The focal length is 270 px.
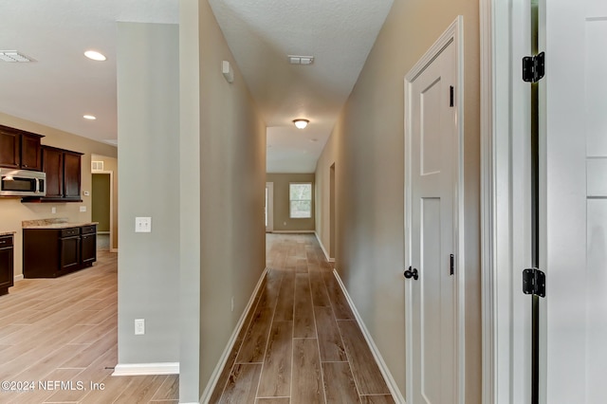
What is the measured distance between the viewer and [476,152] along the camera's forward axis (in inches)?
39.7

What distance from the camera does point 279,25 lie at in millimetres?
2078

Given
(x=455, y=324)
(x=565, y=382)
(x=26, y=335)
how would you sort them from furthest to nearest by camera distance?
1. (x=26, y=335)
2. (x=455, y=324)
3. (x=565, y=382)

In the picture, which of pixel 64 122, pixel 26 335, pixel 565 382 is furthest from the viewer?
pixel 64 122

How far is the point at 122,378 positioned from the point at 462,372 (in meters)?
2.27

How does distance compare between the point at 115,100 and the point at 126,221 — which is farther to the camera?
the point at 115,100

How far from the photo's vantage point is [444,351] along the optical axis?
1.24 m

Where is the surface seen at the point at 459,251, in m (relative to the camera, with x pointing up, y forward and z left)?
(-0.20, 1.09, -0.63)

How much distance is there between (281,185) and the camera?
455 inches

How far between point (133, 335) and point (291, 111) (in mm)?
3322

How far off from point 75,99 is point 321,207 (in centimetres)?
595

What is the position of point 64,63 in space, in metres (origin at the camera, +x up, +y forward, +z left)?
(1.39, 2.69, 2.39)

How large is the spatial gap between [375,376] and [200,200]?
1797mm

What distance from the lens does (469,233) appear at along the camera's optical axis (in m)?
1.05

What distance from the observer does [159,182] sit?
205cm

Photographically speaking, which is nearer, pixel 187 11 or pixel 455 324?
pixel 455 324

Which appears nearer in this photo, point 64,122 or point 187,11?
point 187,11

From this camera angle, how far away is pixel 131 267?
2053mm

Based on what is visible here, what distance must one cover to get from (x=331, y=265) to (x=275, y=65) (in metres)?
4.11

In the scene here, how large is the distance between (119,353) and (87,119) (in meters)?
4.24

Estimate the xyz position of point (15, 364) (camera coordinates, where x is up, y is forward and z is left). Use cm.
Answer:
(-131, 216, 232)

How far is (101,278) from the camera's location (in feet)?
15.2

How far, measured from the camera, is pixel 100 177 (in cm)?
916
